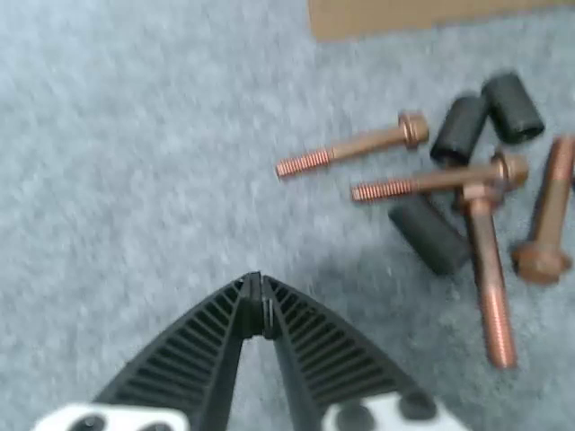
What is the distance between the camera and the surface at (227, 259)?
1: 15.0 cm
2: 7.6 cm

1

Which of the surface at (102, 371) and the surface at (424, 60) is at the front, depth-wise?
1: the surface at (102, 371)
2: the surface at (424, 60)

1

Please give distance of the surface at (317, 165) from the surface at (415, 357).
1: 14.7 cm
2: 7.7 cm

2

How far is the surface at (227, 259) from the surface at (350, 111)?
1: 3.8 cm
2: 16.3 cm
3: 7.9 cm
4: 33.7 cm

3

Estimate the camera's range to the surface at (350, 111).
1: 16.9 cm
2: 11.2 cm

1

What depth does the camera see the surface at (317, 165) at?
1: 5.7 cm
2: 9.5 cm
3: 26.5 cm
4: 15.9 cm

4

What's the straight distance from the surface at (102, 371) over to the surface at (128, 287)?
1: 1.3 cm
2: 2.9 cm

2

